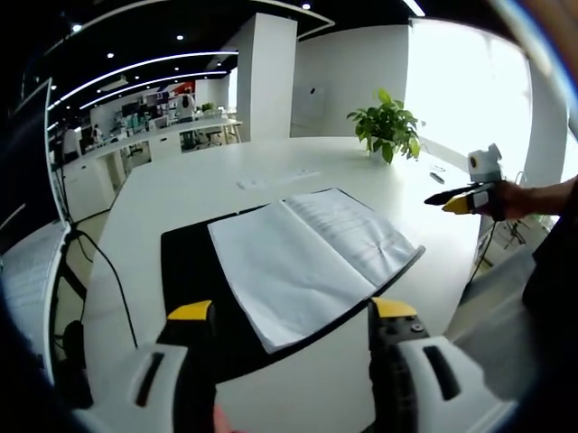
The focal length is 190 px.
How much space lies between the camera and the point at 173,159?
2.645ft

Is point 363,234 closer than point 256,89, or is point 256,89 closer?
point 363,234

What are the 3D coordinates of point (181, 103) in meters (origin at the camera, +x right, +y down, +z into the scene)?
(-2.552, -2.624, 3.285)

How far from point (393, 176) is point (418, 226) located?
383 millimetres

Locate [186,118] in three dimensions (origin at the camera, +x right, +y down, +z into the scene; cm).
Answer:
(-243.4, -227.6, 350.9)

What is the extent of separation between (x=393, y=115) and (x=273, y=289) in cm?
90.5

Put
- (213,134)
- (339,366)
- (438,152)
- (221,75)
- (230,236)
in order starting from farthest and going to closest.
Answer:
1. (221,75)
2. (213,134)
3. (438,152)
4. (230,236)
5. (339,366)

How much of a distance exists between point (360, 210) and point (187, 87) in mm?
7196

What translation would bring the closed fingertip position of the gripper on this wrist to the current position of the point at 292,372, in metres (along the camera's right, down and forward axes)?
(-0.003, 0.122, 0.050)

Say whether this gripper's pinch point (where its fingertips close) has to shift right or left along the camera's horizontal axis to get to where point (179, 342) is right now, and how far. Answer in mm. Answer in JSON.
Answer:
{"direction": "left", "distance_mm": 50}

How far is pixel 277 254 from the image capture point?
0.32 metres

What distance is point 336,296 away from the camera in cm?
25.4

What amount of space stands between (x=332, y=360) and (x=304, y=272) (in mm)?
145

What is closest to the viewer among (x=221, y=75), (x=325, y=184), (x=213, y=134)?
(x=325, y=184)

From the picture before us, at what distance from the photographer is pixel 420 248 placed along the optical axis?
1.104 ft

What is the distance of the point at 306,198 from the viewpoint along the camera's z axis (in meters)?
0.48

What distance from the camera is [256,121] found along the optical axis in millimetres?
2612

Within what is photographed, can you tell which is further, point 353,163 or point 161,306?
point 353,163

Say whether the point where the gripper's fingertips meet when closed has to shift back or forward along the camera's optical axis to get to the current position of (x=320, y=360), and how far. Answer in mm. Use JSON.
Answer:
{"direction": "forward", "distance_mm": 64}

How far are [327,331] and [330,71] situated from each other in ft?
11.44

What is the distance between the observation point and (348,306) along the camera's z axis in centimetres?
24.0

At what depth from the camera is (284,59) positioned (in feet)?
7.22

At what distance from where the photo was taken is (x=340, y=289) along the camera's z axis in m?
0.27

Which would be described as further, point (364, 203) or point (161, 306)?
point (364, 203)

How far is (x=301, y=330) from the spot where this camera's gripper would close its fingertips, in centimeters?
13.0

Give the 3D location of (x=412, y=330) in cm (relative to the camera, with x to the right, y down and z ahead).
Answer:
(5.6, 5.3, 6.3)

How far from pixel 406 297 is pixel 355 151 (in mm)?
953
